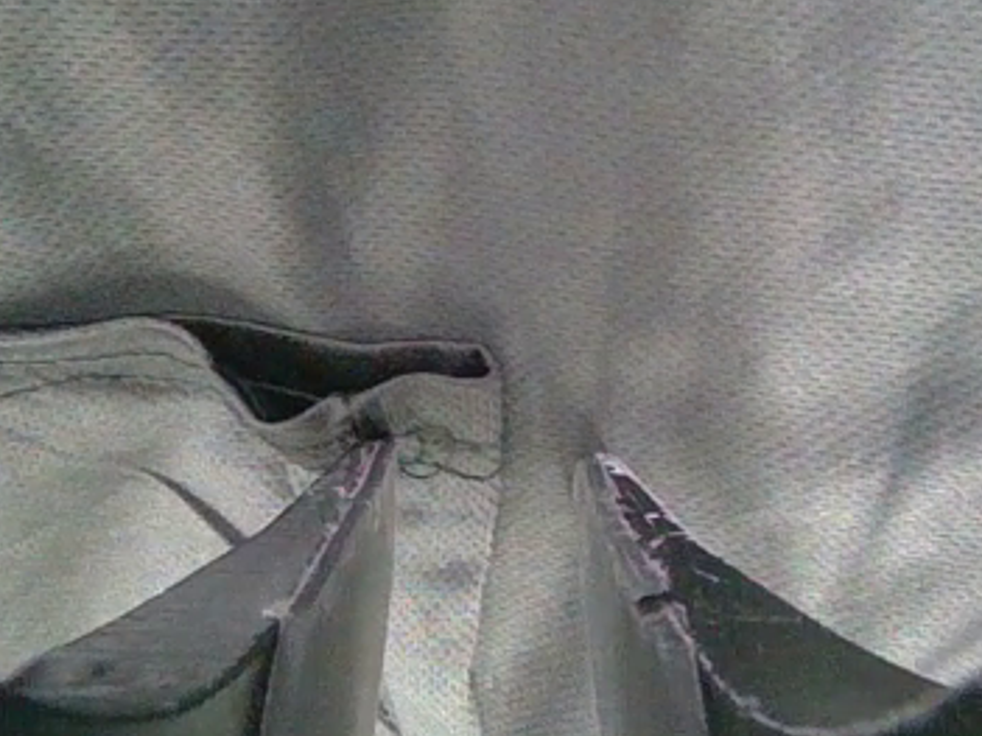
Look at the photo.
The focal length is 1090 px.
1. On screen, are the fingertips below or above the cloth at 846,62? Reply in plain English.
In the picture, the fingertips are below the cloth at 846,62.
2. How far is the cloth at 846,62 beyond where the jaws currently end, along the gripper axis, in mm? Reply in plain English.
Along where the gripper points, the separation between its tips and the cloth at 846,62 is 18 millimetres.
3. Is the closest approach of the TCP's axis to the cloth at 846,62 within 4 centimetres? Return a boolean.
false
